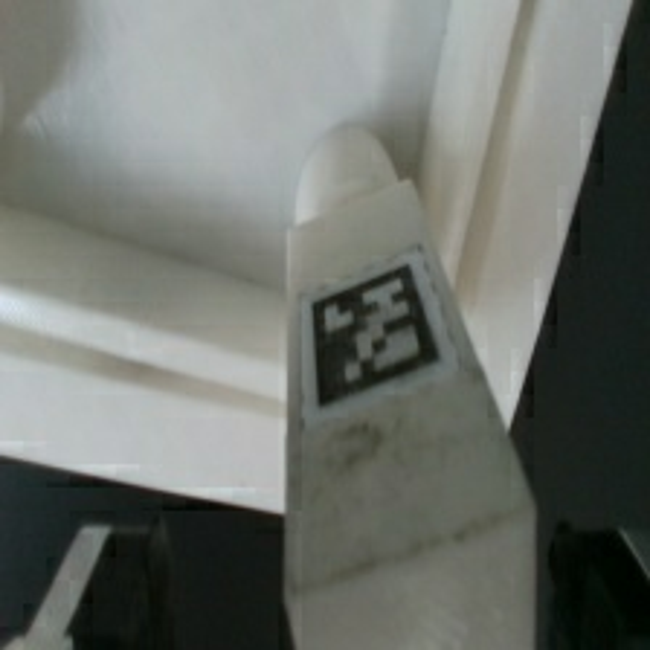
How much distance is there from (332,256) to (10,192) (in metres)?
0.101

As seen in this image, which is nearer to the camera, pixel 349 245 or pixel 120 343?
pixel 349 245

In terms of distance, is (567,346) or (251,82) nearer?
(251,82)

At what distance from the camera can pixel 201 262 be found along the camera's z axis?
0.144 metres

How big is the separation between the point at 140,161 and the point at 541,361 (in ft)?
0.462

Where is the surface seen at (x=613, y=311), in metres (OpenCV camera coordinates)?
(0.102, -0.002, 0.165)

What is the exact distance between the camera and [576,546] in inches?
3.13

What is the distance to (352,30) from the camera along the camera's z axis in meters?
0.128

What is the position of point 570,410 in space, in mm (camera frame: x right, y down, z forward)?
(92, 20, 176)

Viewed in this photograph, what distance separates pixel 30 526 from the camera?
0.172m

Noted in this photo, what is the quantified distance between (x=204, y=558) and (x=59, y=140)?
0.331ft

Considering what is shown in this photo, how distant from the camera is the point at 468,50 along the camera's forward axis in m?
0.115

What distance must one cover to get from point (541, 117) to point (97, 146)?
4.70 inches

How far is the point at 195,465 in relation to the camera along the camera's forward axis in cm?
13.6

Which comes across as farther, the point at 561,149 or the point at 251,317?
the point at 251,317

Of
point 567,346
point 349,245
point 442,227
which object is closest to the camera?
point 349,245

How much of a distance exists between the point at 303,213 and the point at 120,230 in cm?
5.7

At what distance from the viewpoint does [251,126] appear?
0.437 ft

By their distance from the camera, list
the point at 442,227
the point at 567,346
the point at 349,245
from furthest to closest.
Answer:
the point at 567,346
the point at 442,227
the point at 349,245

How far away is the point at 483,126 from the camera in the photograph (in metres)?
0.112

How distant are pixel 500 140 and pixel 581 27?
2.2 cm

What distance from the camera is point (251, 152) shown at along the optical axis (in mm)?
135

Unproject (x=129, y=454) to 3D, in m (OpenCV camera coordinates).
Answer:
(-0.058, 0.022, 0.133)
